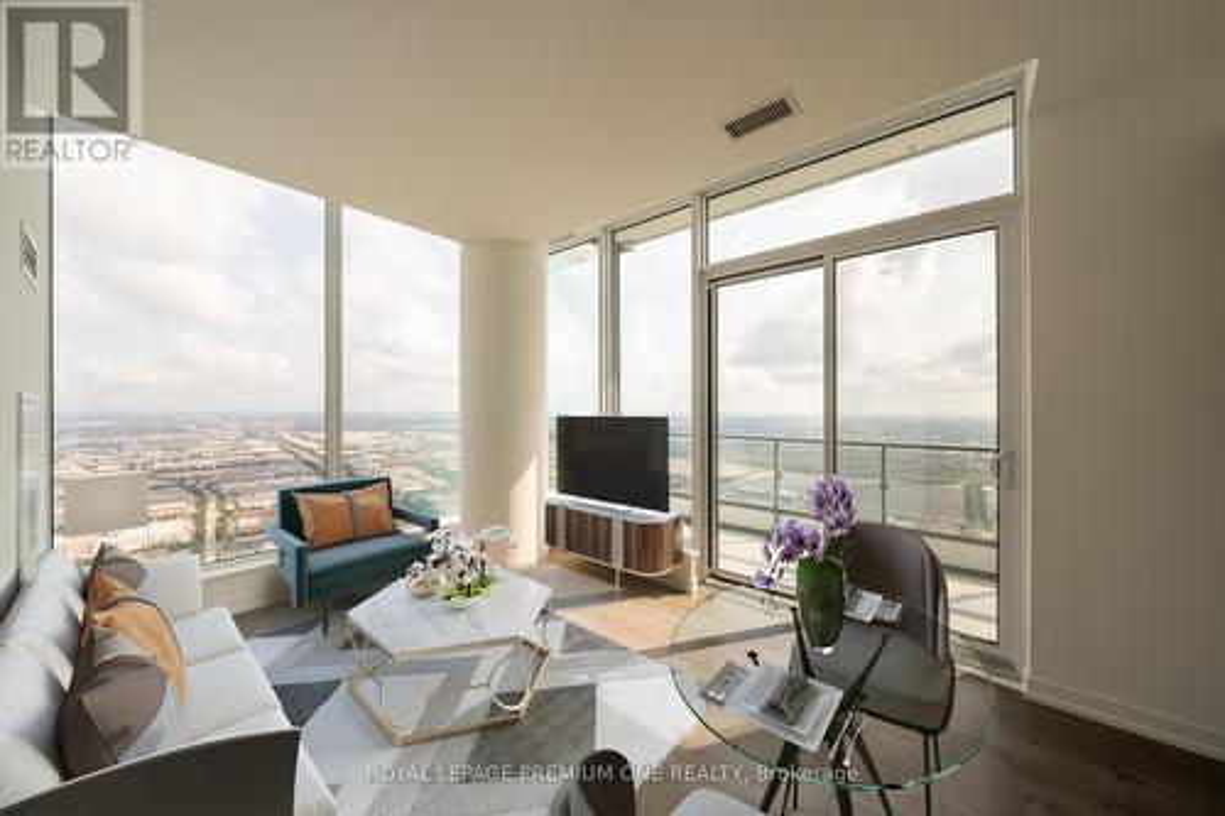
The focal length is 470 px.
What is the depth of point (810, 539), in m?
1.343
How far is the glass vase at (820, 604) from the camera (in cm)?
135.4
